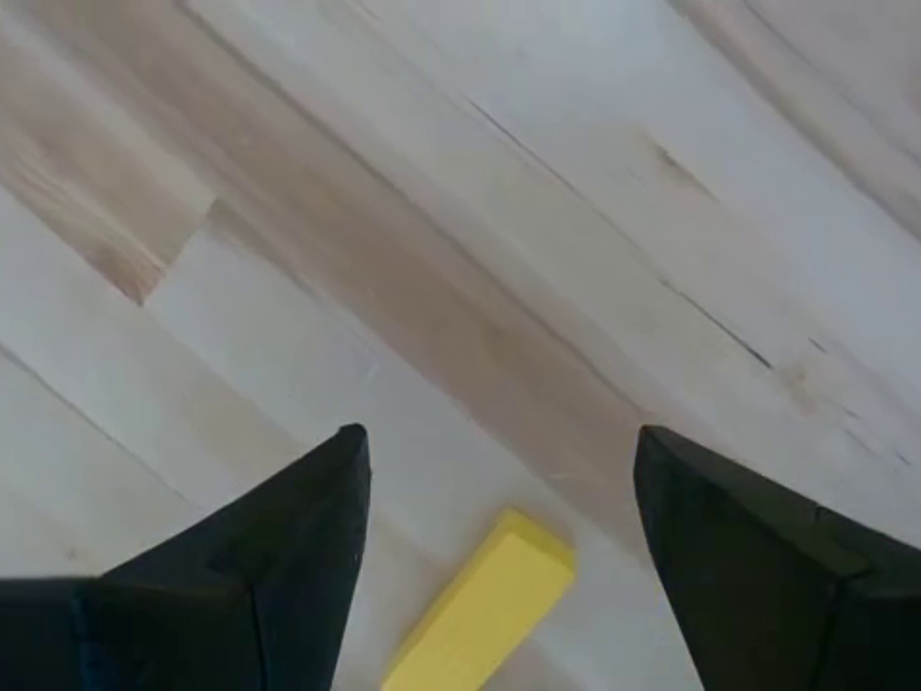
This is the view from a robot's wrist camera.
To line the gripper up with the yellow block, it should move 11 millimeters to the right and 66 millimeters down.
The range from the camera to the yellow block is 177 millimeters.
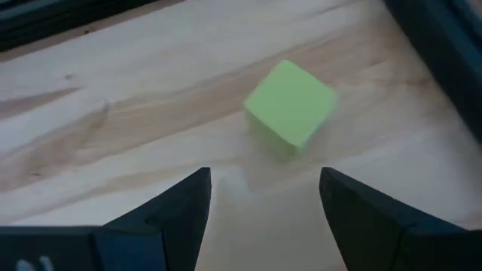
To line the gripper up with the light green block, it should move 10 millimeters to the right and 31 millimeters up.
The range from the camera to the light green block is 108 millimeters.
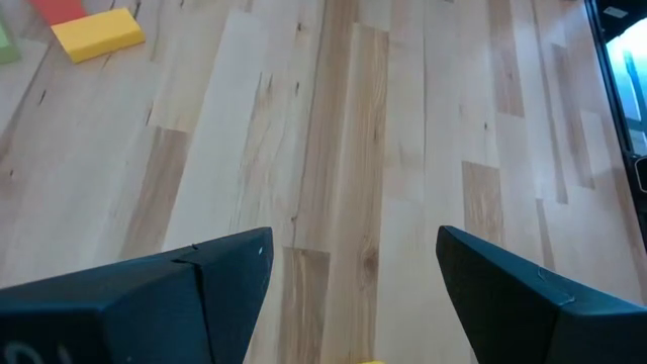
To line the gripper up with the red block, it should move 240 millimeters to the left and 97 millimeters up.
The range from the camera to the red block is 274 millimeters.
